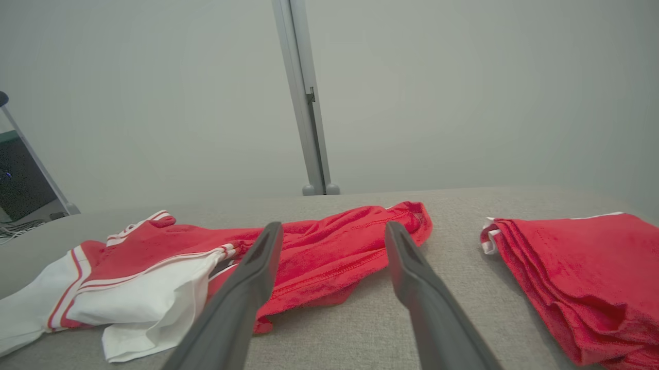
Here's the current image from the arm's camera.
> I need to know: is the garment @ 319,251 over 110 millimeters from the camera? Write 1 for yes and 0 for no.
1
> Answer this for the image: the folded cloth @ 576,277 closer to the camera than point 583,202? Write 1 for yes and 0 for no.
1
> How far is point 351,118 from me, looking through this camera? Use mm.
633 millimeters.
